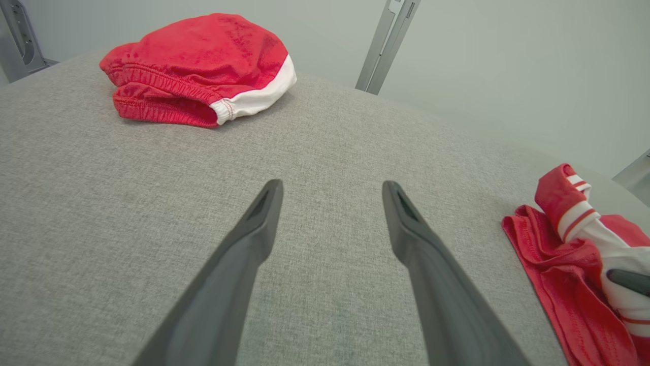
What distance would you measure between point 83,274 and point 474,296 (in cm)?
18.8

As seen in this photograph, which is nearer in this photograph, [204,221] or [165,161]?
[204,221]

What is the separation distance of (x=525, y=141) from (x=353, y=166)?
2.733 feet

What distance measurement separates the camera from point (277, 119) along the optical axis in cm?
27.3

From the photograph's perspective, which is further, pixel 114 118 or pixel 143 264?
pixel 114 118

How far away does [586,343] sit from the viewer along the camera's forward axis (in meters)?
0.174

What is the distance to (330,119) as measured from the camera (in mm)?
306

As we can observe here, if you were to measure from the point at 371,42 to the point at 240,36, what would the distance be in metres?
0.487

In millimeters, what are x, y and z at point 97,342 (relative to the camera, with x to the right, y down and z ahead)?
(-114, 85, 116)

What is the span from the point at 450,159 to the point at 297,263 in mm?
243

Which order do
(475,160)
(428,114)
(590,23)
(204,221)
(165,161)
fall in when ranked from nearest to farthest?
(204,221) → (165,161) → (475,160) → (428,114) → (590,23)

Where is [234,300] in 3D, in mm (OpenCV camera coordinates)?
(-24, 34, 65)

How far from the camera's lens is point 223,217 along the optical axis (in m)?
0.176

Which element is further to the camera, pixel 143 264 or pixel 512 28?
pixel 512 28

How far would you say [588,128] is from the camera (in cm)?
74.2

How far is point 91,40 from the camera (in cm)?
71.0

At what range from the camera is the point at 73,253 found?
0.136 metres

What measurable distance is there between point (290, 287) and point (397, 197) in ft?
0.337

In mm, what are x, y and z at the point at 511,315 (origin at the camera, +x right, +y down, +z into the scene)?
(143, 109, 183)

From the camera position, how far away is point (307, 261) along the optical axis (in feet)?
0.561

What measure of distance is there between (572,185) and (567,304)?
0.336 ft

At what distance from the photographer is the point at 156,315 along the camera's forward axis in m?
0.130

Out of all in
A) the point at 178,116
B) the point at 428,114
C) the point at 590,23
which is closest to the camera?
the point at 178,116
